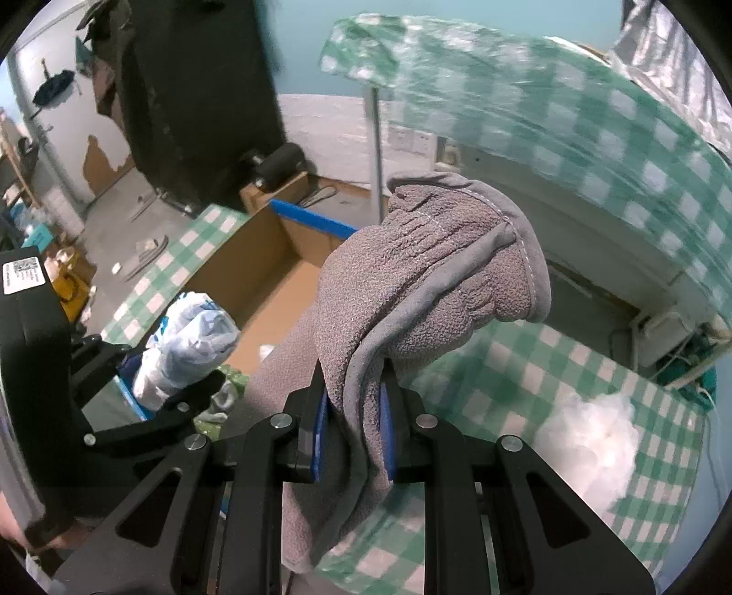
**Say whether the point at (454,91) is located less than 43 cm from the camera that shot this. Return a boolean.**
True

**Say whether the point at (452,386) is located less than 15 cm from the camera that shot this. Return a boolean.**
False

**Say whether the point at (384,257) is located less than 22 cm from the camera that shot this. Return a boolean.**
True

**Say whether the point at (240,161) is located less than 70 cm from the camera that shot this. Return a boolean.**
False

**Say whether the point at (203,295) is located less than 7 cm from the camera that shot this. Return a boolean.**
False

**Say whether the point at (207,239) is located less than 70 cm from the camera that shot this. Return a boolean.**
True

